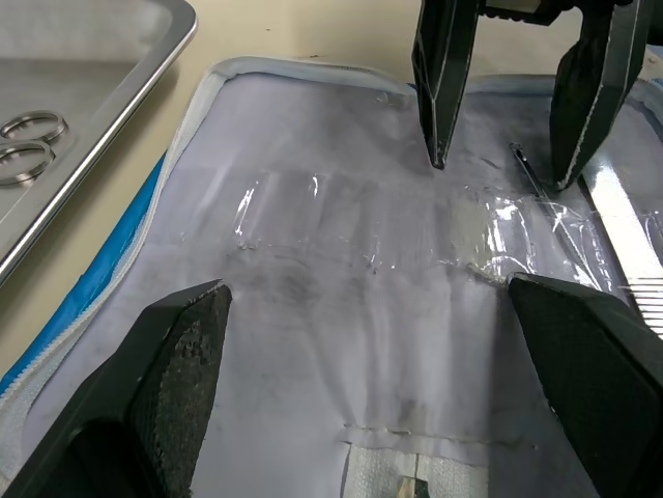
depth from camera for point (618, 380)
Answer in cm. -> approximately 6.2 cm
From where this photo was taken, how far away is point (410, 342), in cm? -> approximately 9.6 cm
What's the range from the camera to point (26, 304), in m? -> approximately 0.112 m
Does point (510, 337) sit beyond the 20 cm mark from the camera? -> nope
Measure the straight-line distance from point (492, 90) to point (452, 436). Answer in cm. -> approximately 12.9 cm
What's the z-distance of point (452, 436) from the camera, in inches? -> approximately 3.3 in
